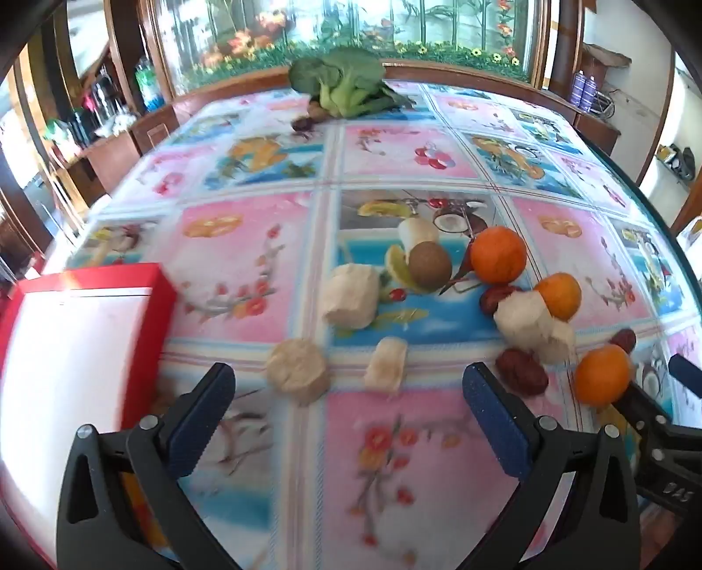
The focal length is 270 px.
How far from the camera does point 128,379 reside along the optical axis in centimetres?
8.8

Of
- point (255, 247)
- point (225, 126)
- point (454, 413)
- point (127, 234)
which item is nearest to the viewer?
point (454, 413)

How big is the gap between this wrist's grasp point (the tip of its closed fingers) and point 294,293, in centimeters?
4.5

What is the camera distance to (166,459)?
0.051m

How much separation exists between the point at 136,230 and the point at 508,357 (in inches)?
11.63

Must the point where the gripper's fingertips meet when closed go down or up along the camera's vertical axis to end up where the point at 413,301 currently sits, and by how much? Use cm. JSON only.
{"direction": "up", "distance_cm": 2.9}

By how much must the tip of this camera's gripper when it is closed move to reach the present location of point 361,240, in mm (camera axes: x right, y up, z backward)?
(8, 64, -32)

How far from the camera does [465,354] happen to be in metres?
0.117

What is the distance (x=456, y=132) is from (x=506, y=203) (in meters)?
0.146

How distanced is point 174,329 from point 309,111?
30.2 centimetres

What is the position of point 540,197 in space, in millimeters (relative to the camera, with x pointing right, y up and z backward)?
(174, 83, -189)

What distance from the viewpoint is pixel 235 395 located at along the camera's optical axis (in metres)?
0.111

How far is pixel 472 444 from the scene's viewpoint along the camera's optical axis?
0.092 m

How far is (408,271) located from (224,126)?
1.186 feet

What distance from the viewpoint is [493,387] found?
0.264 ft

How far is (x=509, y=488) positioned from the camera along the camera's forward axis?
77 millimetres

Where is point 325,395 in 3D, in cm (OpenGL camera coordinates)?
(-1.0, -4.6, -11.1)

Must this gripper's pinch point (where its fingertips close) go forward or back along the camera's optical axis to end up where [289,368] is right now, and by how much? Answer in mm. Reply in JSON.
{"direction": "back", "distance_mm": 27}

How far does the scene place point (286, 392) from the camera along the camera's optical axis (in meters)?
0.100

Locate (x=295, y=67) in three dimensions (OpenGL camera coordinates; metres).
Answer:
(-0.066, 0.277, -0.248)

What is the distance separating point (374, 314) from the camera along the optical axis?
0.395ft

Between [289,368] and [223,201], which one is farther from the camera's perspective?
[223,201]

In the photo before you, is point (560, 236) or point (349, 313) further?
point (560, 236)

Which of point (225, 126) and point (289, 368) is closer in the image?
point (289, 368)

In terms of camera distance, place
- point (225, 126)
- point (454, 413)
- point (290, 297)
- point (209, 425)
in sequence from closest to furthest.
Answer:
point (209, 425), point (454, 413), point (290, 297), point (225, 126)

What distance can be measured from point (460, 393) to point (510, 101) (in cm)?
53.8

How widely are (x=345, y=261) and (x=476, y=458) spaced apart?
0.123 m
